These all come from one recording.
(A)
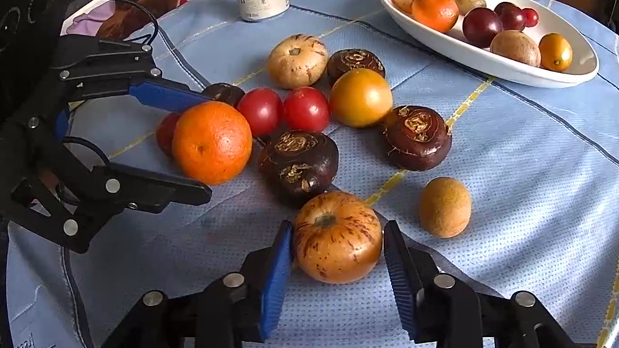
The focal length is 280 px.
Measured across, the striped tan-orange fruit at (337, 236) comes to 3.5 cm.
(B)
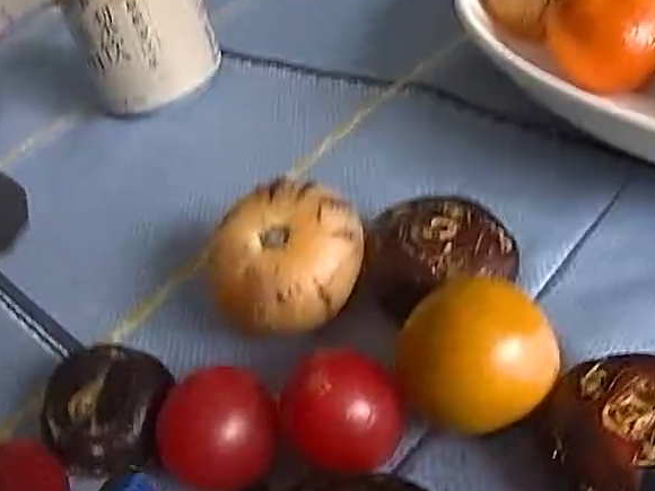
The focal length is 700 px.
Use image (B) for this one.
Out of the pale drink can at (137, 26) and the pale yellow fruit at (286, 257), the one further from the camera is the pale drink can.
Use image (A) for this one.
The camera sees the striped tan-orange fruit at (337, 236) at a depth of 10.1 cm.
